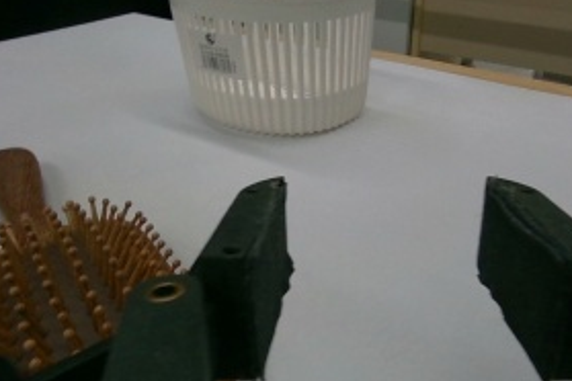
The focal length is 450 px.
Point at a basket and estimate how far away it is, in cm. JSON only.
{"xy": [271, 21], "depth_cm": 27.8}
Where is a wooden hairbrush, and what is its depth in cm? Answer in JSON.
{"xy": [64, 281], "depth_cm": 15.2}
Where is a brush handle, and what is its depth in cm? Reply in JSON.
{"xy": [9, 171], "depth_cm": 25.2}
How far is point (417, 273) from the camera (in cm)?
21.1
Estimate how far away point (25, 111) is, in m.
0.36
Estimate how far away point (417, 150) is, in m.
0.31
